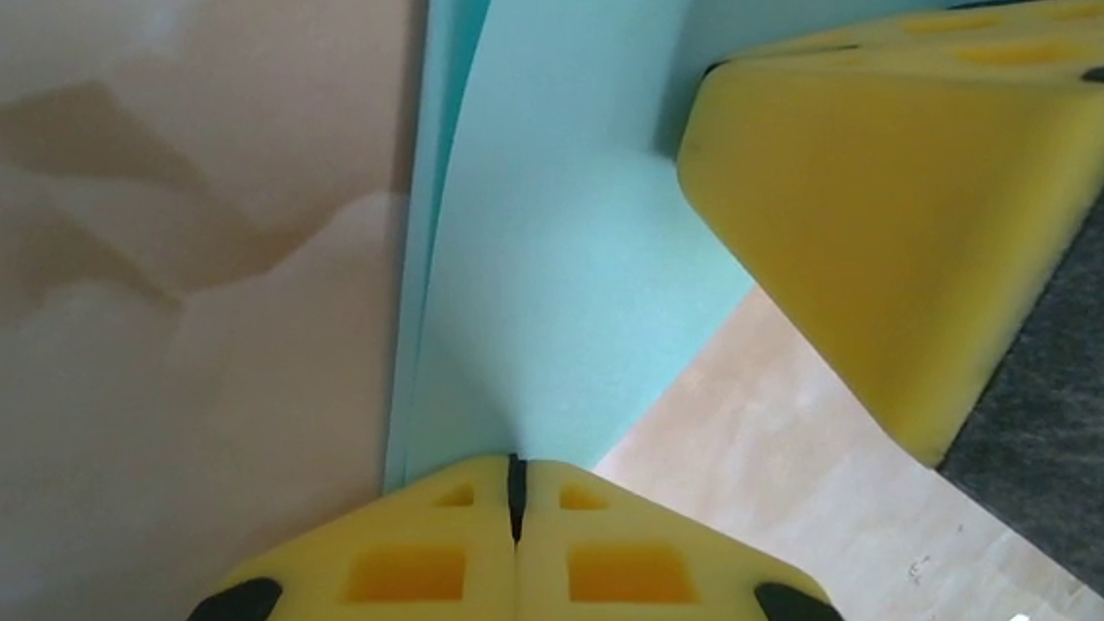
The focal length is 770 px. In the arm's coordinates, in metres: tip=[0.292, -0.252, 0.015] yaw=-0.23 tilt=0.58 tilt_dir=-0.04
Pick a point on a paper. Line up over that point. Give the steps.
Paper: pixel (583, 282)
Where the gripper would land: (508, 490)
Error right in the picture ≈ 0.009 m
Error up in the picture ≈ 0.027 m
Picture right, in the arm's axes = (cos(yaw), sin(yaw)) = (cos(-0.23), sin(-0.23)) = (0.974, -0.228)
Picture up, in the arm's axes = (-sin(yaw), cos(yaw)) = (0.228, 0.974)
Move = error right × picture right + error up × picture up = 0.009 × (0.974, -0.228) + 0.027 × (0.228, 0.974) = (0.015, 0.024) m
Goal = tip + move = (0.292, -0.252) + (0.015, 0.024) = (0.307, -0.228) m
Distance to move = √(0.015² + 0.024²) = 0.028 m
Lined up already (within 0.02 m)? 0.028 ≥ 0.02, so no
